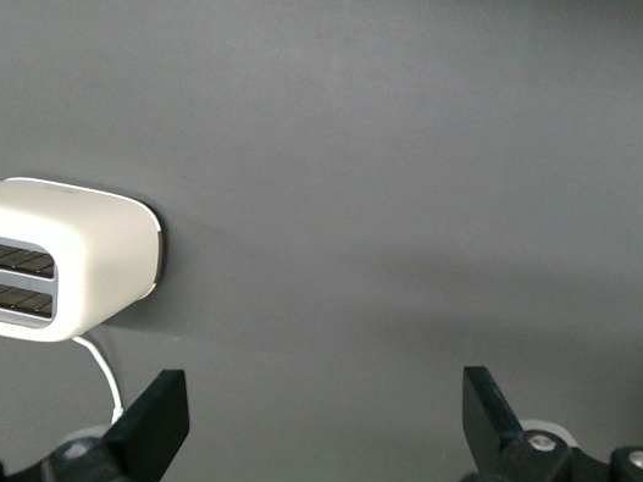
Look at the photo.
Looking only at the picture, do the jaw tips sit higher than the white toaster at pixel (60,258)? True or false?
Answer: False.
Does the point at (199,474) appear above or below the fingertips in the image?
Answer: The point at (199,474) appears below the fingertips in the image.
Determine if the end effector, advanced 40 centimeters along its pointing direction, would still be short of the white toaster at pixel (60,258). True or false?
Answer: false
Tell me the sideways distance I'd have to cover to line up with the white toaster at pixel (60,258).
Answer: For the fingers to line up with the white toaster at pixel (60,258), the hand should shift 27.0 centimeters left.
